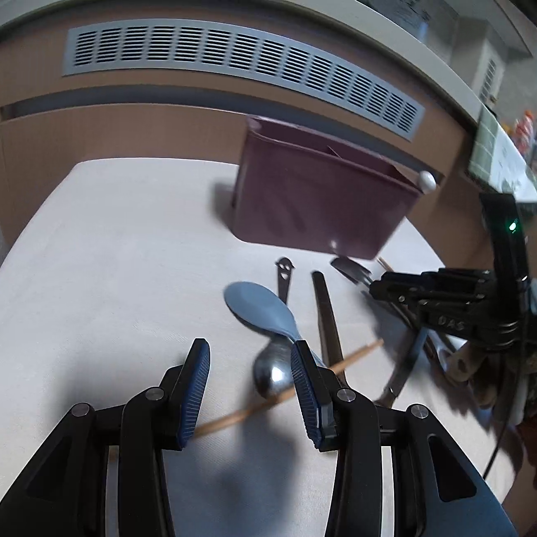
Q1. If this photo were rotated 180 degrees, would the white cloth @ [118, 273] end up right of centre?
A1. yes

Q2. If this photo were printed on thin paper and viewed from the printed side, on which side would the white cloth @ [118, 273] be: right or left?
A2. left

